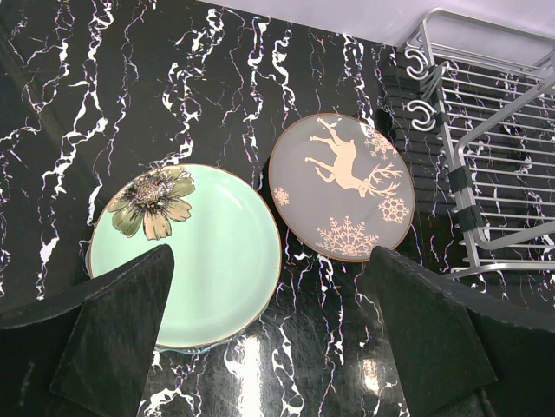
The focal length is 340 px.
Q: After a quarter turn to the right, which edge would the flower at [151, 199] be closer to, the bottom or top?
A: top
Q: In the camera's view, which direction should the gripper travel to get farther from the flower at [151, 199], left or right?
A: right
